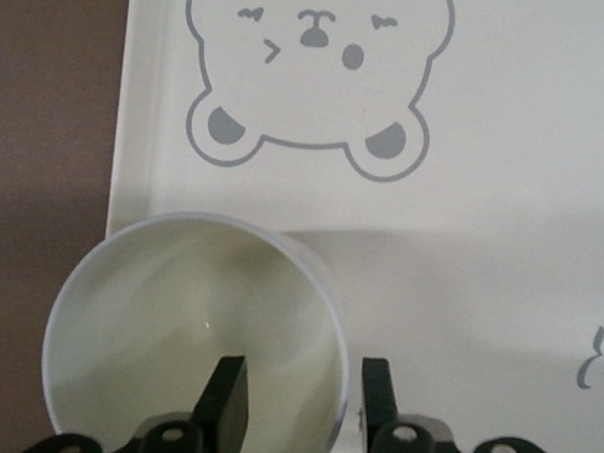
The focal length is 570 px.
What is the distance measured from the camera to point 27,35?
238mm

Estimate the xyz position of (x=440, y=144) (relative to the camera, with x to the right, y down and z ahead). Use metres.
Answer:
(0.052, -0.031, 0.208)

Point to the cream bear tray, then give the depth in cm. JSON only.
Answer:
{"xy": [568, 131], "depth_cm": 20.0}

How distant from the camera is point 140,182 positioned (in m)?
0.227

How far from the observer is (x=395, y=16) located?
0.684ft

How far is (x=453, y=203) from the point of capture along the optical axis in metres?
0.208

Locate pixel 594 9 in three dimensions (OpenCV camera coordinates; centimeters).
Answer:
(10.7, -7.9, 19.6)

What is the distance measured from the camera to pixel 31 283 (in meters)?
0.242

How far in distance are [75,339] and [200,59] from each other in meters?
0.120

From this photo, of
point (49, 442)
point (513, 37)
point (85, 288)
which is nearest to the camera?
point (49, 442)

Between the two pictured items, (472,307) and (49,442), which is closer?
(49,442)

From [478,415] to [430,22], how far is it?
0.148 meters

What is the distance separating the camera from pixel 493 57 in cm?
20.3

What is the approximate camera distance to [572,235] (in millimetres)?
202

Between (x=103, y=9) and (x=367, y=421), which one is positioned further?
(x=103, y=9)

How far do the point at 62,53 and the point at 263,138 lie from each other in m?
0.093

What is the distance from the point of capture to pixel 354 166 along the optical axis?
0.702ft

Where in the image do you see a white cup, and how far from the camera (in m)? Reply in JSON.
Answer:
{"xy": [179, 336], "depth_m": 0.202}

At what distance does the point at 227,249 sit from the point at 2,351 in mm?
112
